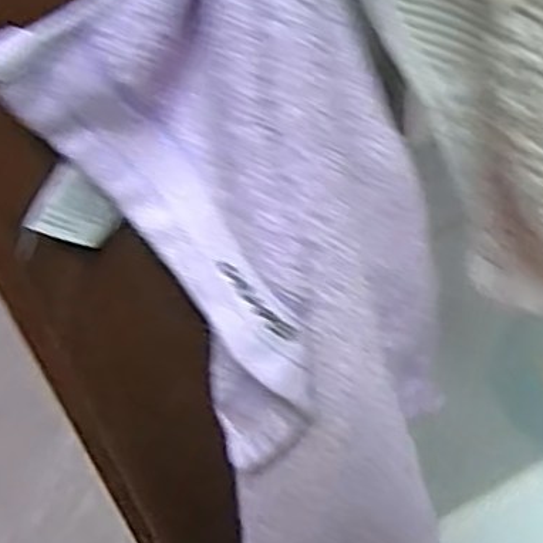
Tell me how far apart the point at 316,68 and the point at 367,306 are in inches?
4.03

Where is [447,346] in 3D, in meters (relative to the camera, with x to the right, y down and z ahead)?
(0.150, 0.064, 0.719)

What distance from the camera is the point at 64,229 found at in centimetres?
26.9

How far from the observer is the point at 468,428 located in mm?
733

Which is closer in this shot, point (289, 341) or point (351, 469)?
point (289, 341)

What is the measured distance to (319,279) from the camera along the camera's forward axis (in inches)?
10.67

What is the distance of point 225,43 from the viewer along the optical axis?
0.733ft

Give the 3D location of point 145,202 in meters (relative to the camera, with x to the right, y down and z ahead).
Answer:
(-0.038, -0.022, 0.269)

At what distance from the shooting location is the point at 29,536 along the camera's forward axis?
1.528 metres

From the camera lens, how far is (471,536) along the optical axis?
0.680 meters

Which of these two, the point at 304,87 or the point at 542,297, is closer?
the point at 304,87

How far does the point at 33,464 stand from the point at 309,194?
4.816 feet

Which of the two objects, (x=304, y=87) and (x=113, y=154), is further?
(x=113, y=154)

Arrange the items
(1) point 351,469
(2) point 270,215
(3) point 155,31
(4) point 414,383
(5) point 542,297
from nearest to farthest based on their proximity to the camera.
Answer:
(3) point 155,31 < (2) point 270,215 < (1) point 351,469 < (4) point 414,383 < (5) point 542,297

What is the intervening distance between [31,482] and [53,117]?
1.455m

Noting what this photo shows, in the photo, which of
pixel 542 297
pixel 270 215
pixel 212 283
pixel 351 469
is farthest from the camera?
pixel 542 297

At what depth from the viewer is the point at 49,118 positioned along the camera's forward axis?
234 millimetres

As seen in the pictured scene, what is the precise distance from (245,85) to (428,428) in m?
0.551

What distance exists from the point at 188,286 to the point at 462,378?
19.44 inches

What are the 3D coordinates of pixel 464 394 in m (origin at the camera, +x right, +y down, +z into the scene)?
(0.167, 0.107, 0.728)

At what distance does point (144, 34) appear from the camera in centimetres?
22.1

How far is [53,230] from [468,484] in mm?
561

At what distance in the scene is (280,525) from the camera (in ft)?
1.345
